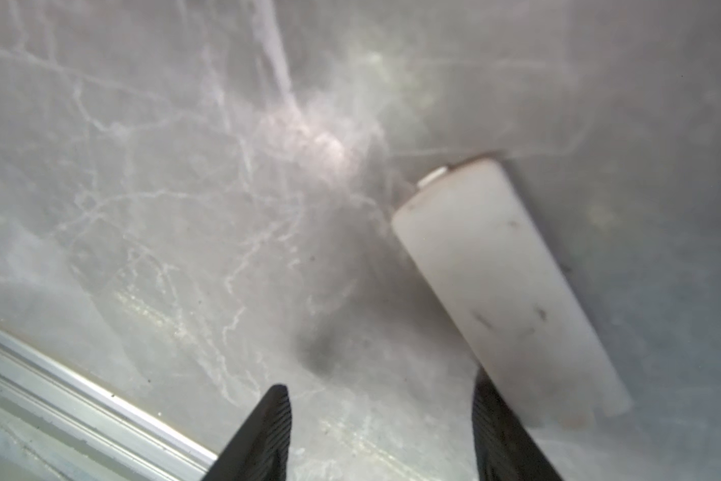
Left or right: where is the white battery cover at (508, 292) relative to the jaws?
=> Right, I think.
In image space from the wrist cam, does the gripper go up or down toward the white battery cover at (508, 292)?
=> I'd say up.
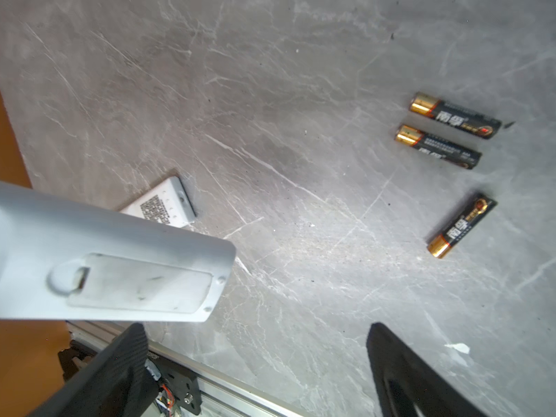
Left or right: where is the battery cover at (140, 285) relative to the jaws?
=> Left, I think.
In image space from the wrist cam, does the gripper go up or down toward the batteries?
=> I'd say up.
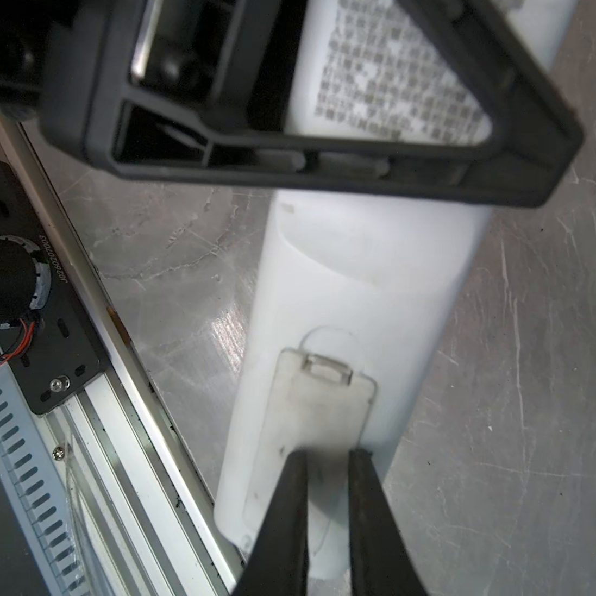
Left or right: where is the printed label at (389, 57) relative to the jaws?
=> Right, I think.
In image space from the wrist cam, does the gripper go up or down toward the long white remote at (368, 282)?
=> I'd say up.
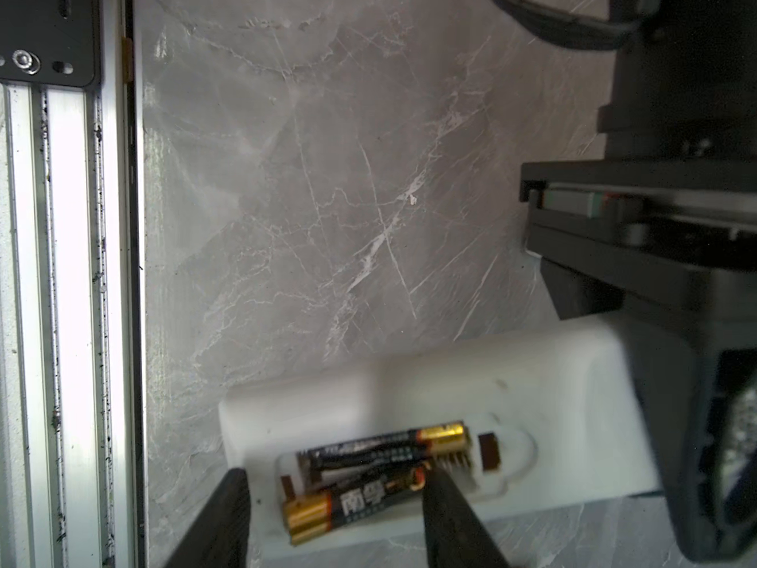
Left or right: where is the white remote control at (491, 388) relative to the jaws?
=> Right, I think.
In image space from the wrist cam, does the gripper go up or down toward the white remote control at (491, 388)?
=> I'd say up.
